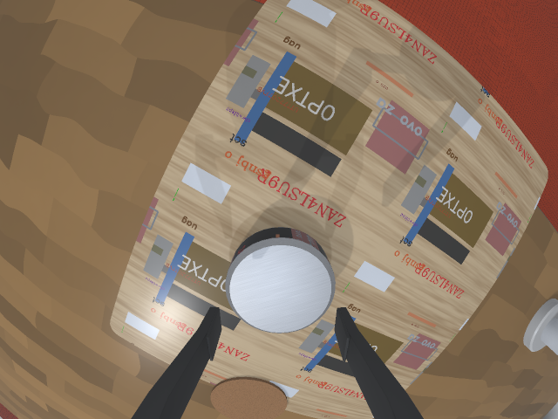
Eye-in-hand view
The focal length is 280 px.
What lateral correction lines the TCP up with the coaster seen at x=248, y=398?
3.4 cm left
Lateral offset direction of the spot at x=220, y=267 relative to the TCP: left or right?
Left
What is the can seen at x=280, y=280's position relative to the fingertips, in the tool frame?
0.2 cm right, 0.7 cm up and 4.0 cm forward
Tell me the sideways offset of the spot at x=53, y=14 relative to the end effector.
24.0 cm left
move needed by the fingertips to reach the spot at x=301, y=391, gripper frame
2.6 cm right, 16.3 cm down and 7.6 cm forward
